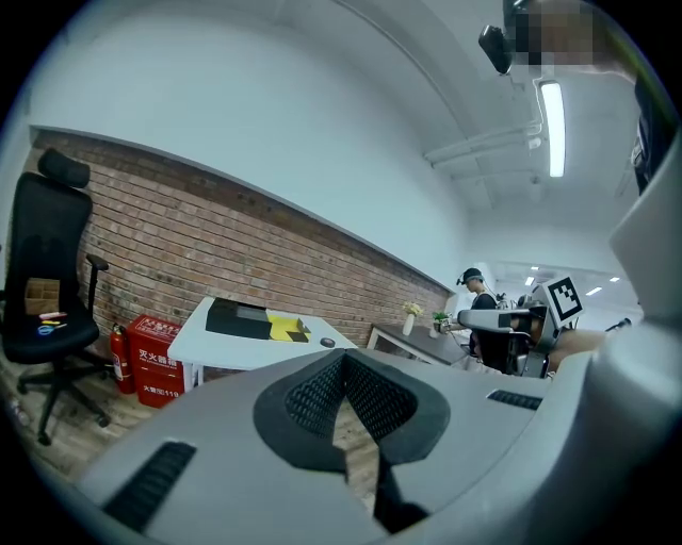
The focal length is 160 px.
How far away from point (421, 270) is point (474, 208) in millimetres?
2248

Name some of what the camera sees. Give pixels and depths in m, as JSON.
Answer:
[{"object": "box", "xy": [240, 316], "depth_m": 0.577}]

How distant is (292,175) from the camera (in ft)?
2.689

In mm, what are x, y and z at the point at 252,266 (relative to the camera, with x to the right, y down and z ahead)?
(-536, -29, 891)

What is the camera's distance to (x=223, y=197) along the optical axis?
74.6 centimetres

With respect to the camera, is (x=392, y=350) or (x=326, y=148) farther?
(x=392, y=350)

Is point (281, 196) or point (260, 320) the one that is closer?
point (260, 320)

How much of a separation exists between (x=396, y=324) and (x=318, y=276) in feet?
3.832

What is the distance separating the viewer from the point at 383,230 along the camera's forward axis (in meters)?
1.268

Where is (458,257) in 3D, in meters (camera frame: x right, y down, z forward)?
(1.977, -0.243, 2.364)

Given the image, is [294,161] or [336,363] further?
[294,161]

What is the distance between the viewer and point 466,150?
4.264 ft

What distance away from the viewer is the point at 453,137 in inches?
48.82

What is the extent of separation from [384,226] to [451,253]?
5.135ft

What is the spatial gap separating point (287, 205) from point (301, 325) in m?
0.735

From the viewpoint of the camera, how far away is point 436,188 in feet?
5.719

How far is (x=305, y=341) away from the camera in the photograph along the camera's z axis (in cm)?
69.0

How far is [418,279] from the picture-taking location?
1.906m
